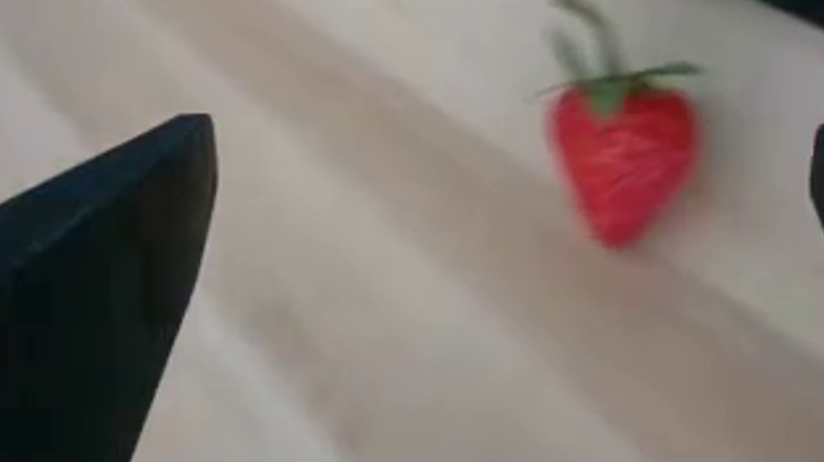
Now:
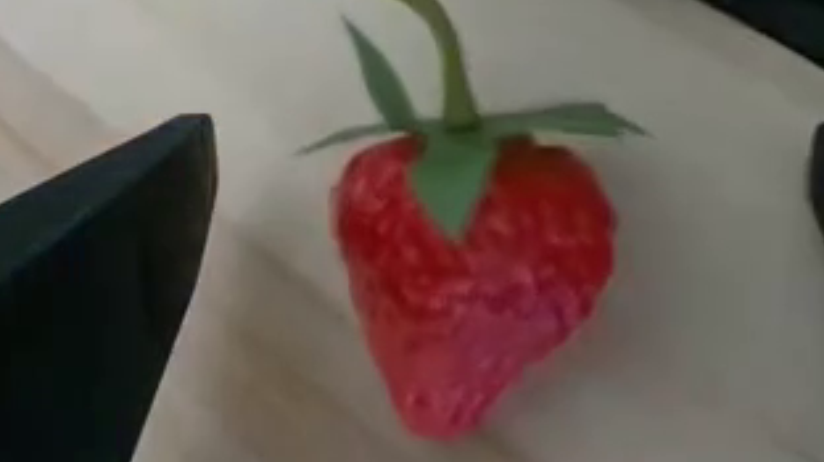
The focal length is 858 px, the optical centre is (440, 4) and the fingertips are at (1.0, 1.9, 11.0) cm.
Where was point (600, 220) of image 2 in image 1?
[693, 115]
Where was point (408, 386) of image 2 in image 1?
[591, 203]
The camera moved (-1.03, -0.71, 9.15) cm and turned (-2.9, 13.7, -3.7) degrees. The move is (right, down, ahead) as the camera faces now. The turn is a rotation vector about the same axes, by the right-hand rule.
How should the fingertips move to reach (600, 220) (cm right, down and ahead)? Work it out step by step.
Same point in image 1: (693, 115)
Lens distortion: small
With the camera's turn undone = (693, 115) rotated by (2.9, -13.7, 3.7) degrees = (474, 76)
Disparity in y = 76 - 220 = -144 px
Pixels from centre = 76 - 4 = 72 px
Depth = (focal length × move down - pixels from centre × move ahead) / disparity = (858 × (-0.71) - 72 × 9.15) / (-144) = (-609.18 - 658.8) / (-144) = -1267.98 / (-144) = 8.8 cm
Right of the camera = (x - centre x) × depth / focal length = (600 - 440) × 8.8 / 858 = 1.6 cm
Down from the camera = (y - centre y) × depth / focal length = (220 - 4) × 8.8 / 858 = 2.2 cm
From the fingertips = (right, down, depth) - fingertips = (1.6, 2.2, 8.8) - (1.0, 1.9, 11.0) = (0.6, 0.3, -2.2) cm
If I closed now, would that point be between the fingertips? yes
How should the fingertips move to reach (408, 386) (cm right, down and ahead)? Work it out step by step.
Same point in image 1: (591, 203)
Lens distortion: small
With the camera's turn undone = (591, 203) rotated by (2.9, -13.7, 3.7) degrees = (372, 158)
Disparity in y = 158 - 386 = -228 px
Pixels from centre = 158 - 4 = 154 px
Depth = (focal length × move down - pixels from centre × move ahead) / disparity = (858 × (-0.71) - 154 × 9.15) / (-228) = (-609.18 - 1409.1) / (-228) = -2018.28 / (-228) = 8.9 cm
Right of the camera = (x - centre x) × depth / focal length = (408 - 440) × 8.9 / 858 = -0.3 cm
Down from the camera = (y - centre y) × depth / focal length = (386 - 4) × 8.9 / 858 = 4.0 cm
From the fingertips = (right, down, depth) - fingertips = (-0.3, 4.0, 8.9) - (1.0, 1.9, 11.0) = (-1.3, 2.1, -2.1) cm
If I closed now, would that point be between the fingertips? maybe
